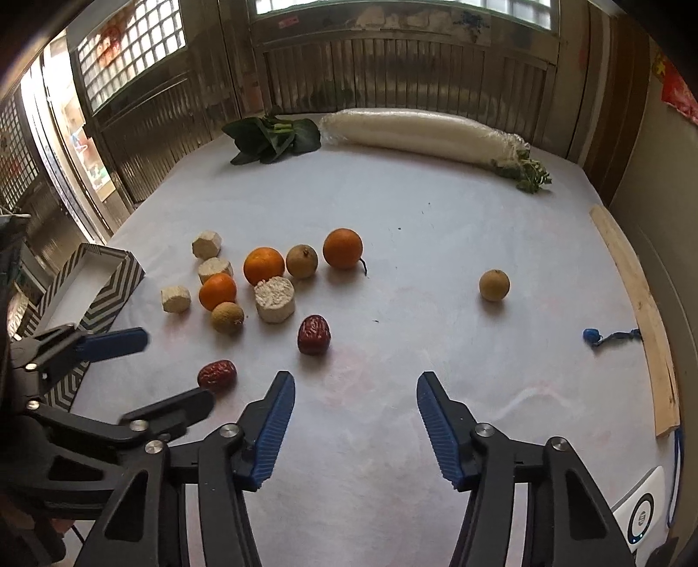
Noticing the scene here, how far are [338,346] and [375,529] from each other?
0.120m

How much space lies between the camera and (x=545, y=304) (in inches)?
7.20

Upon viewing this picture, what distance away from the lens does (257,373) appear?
170 millimetres

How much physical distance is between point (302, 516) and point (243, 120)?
1.629ft

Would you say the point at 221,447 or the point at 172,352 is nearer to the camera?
the point at 221,447

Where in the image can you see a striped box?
(108,287)

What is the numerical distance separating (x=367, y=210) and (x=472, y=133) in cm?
19.6

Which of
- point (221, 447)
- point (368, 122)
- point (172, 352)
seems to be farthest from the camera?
point (368, 122)

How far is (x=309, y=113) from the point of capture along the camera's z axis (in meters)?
0.485

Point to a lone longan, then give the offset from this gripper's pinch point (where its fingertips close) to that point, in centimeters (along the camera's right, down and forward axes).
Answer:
(494, 284), offset (10.3, -5.5, 4.8)

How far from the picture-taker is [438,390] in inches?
3.91

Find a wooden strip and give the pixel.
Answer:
(641, 318)

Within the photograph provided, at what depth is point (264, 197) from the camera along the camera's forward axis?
0.969 ft

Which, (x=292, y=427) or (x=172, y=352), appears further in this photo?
(x=172, y=352)

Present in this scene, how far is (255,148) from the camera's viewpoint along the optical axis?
0.374 m

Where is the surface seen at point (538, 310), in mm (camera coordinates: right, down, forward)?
(152, 1, 180)

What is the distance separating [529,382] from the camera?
150mm

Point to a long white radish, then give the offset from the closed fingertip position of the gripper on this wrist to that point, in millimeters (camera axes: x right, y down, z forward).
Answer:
(419,135), offset (92, -276, 176)

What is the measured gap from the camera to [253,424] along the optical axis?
0.080m

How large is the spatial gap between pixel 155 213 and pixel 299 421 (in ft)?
1.299

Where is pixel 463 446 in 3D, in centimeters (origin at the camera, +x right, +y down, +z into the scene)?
(3.4, 4.2, 7.0)
